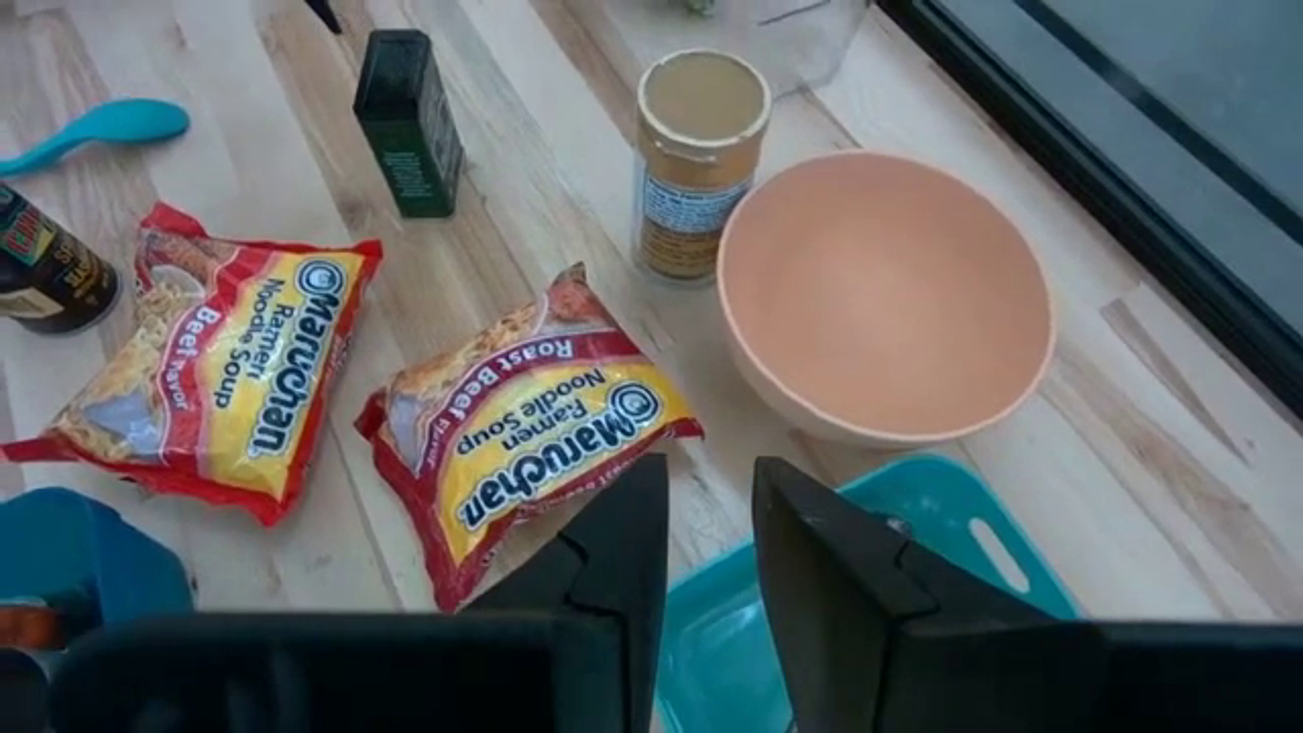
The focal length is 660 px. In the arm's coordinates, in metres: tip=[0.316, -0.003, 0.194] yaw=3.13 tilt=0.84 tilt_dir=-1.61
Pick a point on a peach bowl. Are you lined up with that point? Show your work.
Peach bowl: pixel (884, 292)
Where the gripper would land if lowered straight down: (661, 624)
Offset right in the image: about 0.118 m
Offset up in the image: about 0.164 m
Image right, in the arm's axes = (cos(yaw), sin(yaw)) = (cos(3.13), sin(3.13)) = (-1.000, 0.012)
Image up, in the arm's axes = (-sin(yaw), cos(yaw)) = (-0.012, -1.000)
Move = offset right * image right + offset up * image up = 0.118 * (-1.000, 0.012) + 0.164 * (-0.012, -1.000) = (-0.120, -0.163) m
Target = tip + move = (0.316, -0.003) + (-0.120, -0.163) = (0.196, -0.166) m
Distance to move = sqrt((-0.120)^2 + (-0.163)^2) = 0.202 m
Lined up (within 0.02 m)? 0.202 >= 0.02, so no
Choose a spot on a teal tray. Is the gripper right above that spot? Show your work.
Teal tray: pixel (721, 693)
Where the gripper would land if lowered straight down: (661, 624)
Offset right in the image: about 0.025 m
Offset up in the image: about -0.028 m
Image right, in the arm's axes = (cos(yaw), sin(yaw)) = (cos(3.13), sin(3.13)) = (-1.000, 0.012)
Image up, in the arm's axes = (-sin(yaw), cos(yaw)) = (-0.012, -1.000)
Move = offset right * image right + offset up * image up = 0.025 * (-1.000, 0.012) + (-0.028) * (-0.012, -1.000) = (-0.025, 0.028) m
Target = tip + move = (0.316, -0.003) + (-0.025, 0.028) = (0.291, 0.025) m
Distance to move = sqrt((-0.025)^2 + 0.028^2) = 0.038 m
Lined up (within 0.02 m)? 0.038 >= 0.02, so no
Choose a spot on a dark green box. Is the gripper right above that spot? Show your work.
Dark green box: pixel (400, 102)
Where the gripper would land if lowered straight down: (661, 624)
Offset right in the image: about -0.128 m
Offset up in the image: about 0.222 m
Image right, in the arm's axes = (cos(yaw), sin(yaw)) = (cos(3.13), sin(3.13)) = (-1.000, 0.012)
Image up, in the arm's axes = (-sin(yaw), cos(yaw)) = (-0.012, -1.000)
Move = offset right * image right + offset up * image up = -0.128 * (-1.000, 0.012) + 0.222 * (-0.012, -1.000) = (0.125, -0.224) m
Target = tip + move = (0.316, -0.003) + (0.125, -0.224) = (0.441, -0.227) m
Distance to move = sqrt(0.125^2 + (-0.224)^2) = 0.257 m
Lined up (within 0.02 m)? 0.257 >= 0.02, so no
